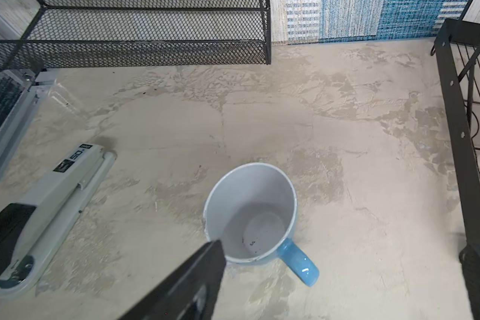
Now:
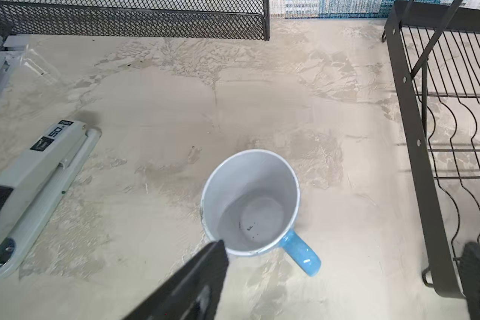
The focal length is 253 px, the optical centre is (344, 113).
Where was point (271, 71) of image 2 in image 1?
[274, 93]
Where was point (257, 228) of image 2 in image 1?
[259, 243]
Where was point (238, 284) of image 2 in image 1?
[240, 299]
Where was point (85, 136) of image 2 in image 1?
[102, 158]
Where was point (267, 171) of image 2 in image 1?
[267, 184]
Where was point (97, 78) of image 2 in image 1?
[115, 106]
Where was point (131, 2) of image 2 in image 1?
[147, 36]
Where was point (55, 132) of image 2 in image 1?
[76, 154]
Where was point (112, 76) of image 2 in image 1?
[128, 103]
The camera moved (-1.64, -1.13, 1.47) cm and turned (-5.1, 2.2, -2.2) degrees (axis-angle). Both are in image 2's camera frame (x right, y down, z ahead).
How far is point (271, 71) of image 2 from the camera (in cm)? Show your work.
Same point in image 1: (274, 93)
Lens distortion: small
Without the rotation = (274, 93) rotated by (5.1, -2.2, 2.2) degrees = (264, 67)
Parallax in x = 264 - 271 = -7 px, too small to triangulate
Estimated depth ≈ 40.5 cm
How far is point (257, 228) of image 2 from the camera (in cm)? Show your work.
Same point in image 1: (259, 243)
Lens distortion: small, but non-square pixels can throw off triangulation
Estimated depth ≈ 29.4 cm
